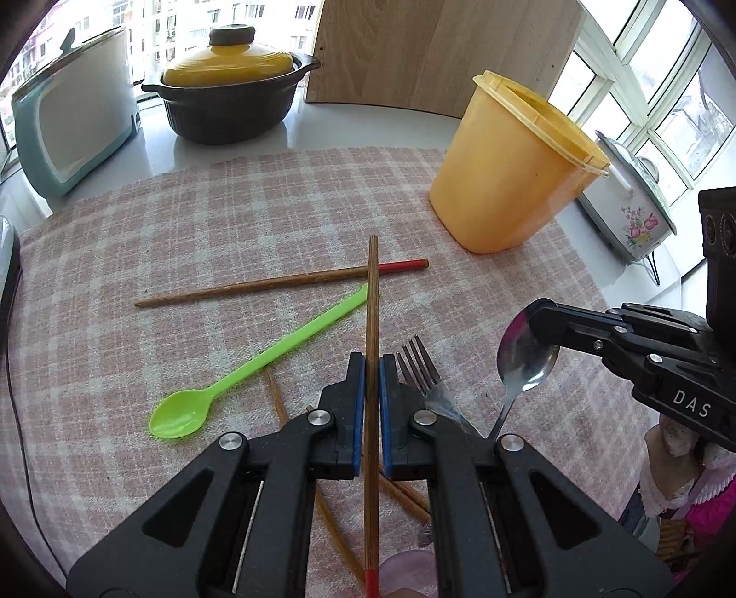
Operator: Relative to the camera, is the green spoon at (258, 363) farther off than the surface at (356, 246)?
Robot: nope
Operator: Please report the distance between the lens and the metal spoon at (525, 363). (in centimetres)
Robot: 13
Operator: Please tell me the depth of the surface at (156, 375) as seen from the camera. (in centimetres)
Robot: 13
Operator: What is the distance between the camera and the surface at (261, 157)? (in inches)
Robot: 10
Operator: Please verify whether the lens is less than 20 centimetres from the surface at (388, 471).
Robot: yep
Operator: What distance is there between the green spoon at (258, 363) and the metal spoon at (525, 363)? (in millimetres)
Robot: 151
